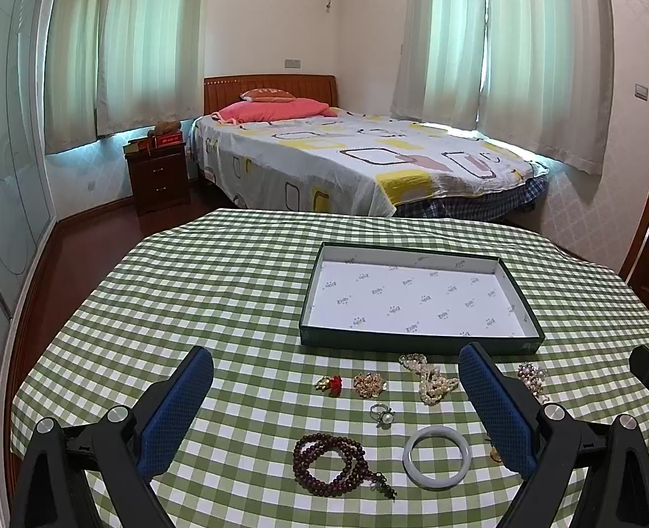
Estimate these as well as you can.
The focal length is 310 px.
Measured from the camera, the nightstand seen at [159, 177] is 76.1 inches away.
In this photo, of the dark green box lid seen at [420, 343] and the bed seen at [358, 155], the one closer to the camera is the dark green box lid.
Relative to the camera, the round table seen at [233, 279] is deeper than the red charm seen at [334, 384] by 7.0 inches.
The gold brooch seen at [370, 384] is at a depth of 12.4 inches.
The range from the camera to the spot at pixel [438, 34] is 63.1 inches.
